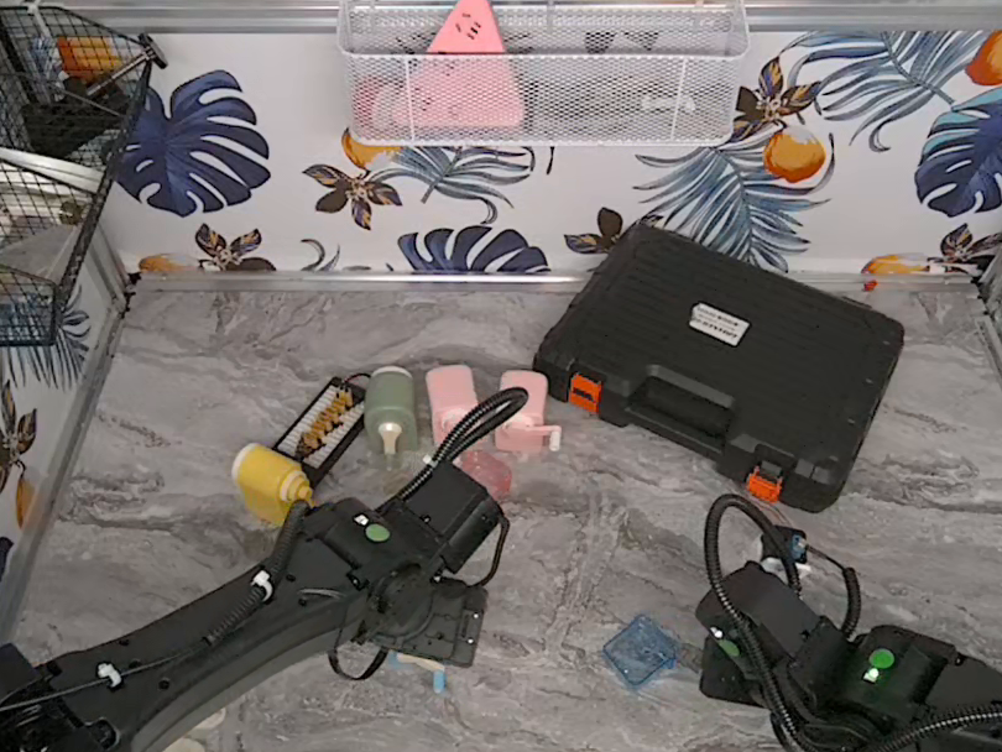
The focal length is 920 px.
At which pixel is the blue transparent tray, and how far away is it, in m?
(638, 648), 0.921 m
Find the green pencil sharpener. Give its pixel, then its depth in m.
(393, 426), 1.019 m
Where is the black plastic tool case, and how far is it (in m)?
(808, 380), 1.049 m
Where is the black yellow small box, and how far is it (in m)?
(327, 427), 1.073 m
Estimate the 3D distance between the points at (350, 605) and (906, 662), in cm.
35.6
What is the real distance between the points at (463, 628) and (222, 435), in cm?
45.9
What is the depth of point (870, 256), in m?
1.282
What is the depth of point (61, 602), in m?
0.957
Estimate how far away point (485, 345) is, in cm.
117.3
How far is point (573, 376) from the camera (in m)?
1.057
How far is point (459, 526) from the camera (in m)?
0.676
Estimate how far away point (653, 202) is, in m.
1.191
